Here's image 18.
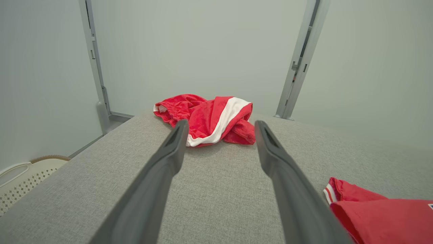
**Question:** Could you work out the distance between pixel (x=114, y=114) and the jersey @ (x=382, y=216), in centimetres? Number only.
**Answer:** 119.9

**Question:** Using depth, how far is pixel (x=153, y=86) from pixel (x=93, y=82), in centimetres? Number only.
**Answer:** 28.0

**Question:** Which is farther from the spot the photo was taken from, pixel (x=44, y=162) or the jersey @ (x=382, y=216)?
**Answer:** pixel (x=44, y=162)

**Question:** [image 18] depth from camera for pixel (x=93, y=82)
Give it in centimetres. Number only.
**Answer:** 68.8

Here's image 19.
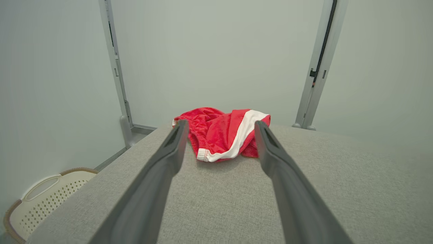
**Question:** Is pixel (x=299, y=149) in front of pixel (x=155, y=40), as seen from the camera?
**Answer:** yep

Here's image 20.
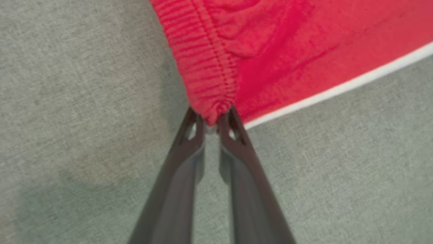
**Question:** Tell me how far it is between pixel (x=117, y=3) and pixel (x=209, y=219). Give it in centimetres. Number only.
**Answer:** 12.4

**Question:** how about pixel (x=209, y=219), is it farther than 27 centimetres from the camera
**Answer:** nope

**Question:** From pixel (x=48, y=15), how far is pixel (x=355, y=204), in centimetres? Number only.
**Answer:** 20.7

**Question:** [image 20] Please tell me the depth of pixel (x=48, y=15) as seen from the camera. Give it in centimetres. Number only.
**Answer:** 11.2

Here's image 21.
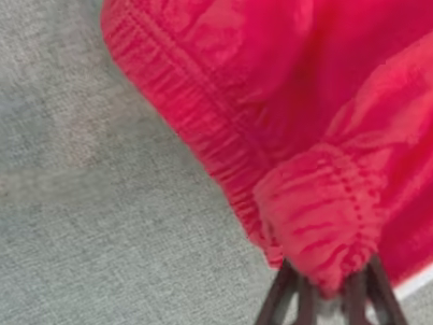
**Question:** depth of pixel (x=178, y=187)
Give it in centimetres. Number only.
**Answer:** 17.6

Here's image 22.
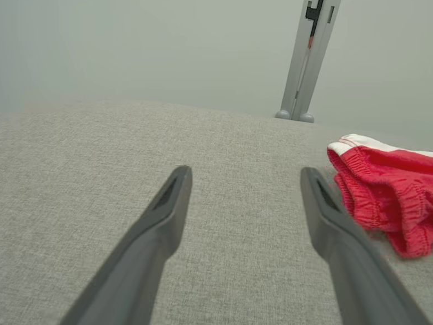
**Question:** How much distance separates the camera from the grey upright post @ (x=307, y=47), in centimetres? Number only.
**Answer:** 63.5

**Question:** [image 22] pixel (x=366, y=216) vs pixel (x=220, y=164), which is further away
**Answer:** pixel (x=220, y=164)

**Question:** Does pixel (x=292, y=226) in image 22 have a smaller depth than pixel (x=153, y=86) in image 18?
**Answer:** yep

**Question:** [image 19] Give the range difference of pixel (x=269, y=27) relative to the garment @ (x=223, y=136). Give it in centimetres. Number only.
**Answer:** 33.7

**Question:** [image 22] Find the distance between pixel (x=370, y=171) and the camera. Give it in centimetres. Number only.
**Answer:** 22.0

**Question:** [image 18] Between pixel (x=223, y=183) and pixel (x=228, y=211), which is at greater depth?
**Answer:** pixel (x=223, y=183)

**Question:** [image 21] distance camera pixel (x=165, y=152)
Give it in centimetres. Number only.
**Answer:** 17.1

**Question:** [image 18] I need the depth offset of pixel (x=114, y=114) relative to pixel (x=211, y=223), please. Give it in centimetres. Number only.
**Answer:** 81.7

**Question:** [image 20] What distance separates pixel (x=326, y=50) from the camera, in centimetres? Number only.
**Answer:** 13.2

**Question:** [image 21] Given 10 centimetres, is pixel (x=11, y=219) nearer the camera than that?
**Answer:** nope

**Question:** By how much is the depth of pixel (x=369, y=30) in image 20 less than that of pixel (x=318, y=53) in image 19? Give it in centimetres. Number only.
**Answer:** 53.8

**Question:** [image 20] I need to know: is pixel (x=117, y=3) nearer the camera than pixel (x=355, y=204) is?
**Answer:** yep

